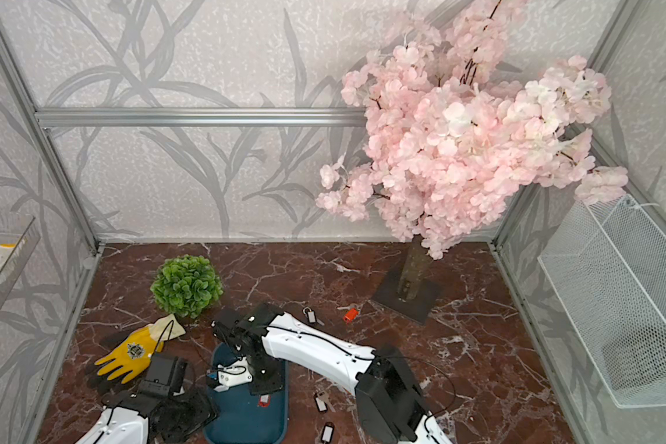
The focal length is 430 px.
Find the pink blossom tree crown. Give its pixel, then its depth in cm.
(439, 168), 67.0 cm
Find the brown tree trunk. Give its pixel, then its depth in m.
(408, 287), 1.054 m
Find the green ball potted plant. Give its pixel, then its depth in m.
(188, 286), 0.957 m
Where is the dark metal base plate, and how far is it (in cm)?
(420, 307), 108.4 cm
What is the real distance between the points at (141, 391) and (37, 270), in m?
0.51
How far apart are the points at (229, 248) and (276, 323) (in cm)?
55.6
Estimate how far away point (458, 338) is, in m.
1.03
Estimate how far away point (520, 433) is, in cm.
88.5
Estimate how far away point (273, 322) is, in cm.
70.5
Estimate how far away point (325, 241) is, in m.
1.26
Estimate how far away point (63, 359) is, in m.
1.01
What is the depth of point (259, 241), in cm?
125.0
